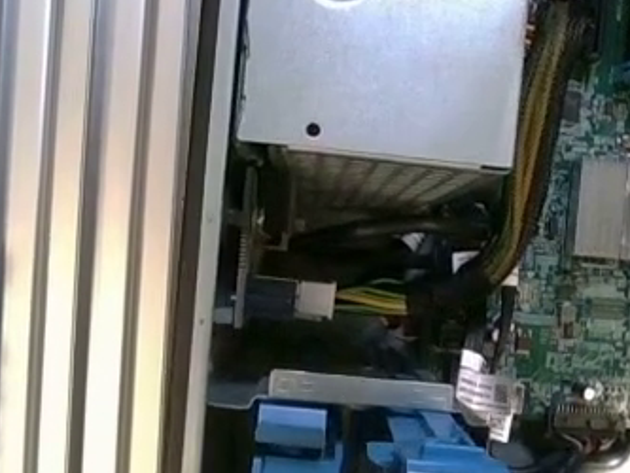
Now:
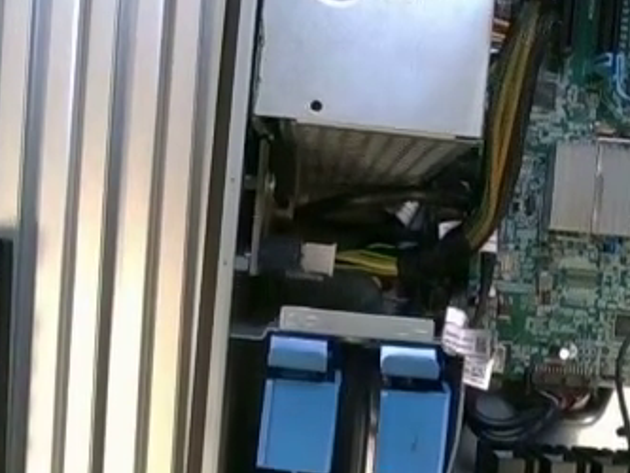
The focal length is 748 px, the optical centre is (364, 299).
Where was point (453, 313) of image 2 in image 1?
[469, 356]
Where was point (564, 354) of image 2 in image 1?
[589, 394]
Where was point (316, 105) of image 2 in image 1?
[313, 128]
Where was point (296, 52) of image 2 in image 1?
[288, 64]
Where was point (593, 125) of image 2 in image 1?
[620, 139]
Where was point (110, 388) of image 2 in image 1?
[86, 430]
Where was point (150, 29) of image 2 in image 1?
[129, 32]
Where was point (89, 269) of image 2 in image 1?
[62, 298]
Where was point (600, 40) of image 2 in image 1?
out of view
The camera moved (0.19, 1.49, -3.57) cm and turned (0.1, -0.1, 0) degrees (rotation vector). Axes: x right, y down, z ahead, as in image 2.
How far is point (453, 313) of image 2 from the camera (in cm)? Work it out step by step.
In image 1: (469, 356)
Lens distortion: small
With the camera's turn undone = (469, 356) rotated by (-0.1, 0.1, 0) degrees = (470, 357)
Parallax in y = 357 − 313 = 44 px
Pixels from centre = 357 − 299 = 58 px
Depth = (focal length × move down − pixels from centre × move ahead) / parallax = (748 × 1.49 − 58 × (-3.57)) / 44 = (1114.52 − (-207.06)) / 44 = 1321.58 / 44 = 30.0 cm
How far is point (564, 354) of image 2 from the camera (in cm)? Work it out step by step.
In image 1: (589, 394)
Lens distortion: small
With the camera's turn undone = (589, 394) rotated by (-0.1, 0.1, 0) degrees = (590, 395)
Parallax in y = 395 − 354 = 41 px
Pixels from centre = 395 − 299 = 96 px
Depth = (focal length × move down − pixels from centre × move ahead) / parallax = (748 × 1.49 − 96 × (-3.57)) / 41 = (1114.52 − (-342.72)) / 41 = 1457.24 / 41 = 35.5 cm
